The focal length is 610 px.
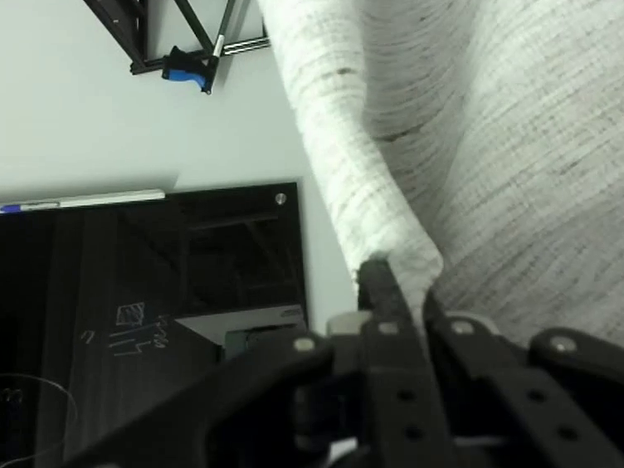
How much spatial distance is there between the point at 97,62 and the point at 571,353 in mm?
1623

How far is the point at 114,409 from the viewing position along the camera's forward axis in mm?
1255

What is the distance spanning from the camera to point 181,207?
4.549ft

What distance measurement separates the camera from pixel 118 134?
1476 mm

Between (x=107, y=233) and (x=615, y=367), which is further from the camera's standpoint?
(x=107, y=233)

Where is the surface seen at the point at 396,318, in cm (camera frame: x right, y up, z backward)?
(1.8, -1.8, -13.4)

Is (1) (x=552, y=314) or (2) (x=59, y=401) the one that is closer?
(1) (x=552, y=314)

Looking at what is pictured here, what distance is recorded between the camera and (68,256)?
1369 millimetres

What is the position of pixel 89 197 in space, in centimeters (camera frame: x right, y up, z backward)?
(-52.9, 8.6, -141.3)

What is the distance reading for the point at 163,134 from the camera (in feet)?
4.811

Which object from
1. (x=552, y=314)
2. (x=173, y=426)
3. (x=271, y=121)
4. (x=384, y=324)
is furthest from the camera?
(x=271, y=121)

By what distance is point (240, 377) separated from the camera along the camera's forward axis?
0.358 feet

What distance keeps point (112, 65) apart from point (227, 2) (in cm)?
34.0

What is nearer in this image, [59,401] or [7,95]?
[59,401]

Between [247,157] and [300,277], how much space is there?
1.067 ft

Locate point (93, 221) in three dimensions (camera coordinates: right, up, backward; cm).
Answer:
(-51.1, 2.8, -139.1)

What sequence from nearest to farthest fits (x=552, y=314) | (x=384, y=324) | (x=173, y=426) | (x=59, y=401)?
(x=173, y=426), (x=384, y=324), (x=552, y=314), (x=59, y=401)

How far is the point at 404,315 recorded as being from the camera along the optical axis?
136 mm

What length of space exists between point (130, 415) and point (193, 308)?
0.833 ft

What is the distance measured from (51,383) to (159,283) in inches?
12.25

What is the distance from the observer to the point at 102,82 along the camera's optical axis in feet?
5.011

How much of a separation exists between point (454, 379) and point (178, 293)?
1253mm

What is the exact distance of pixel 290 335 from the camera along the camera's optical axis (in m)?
0.122
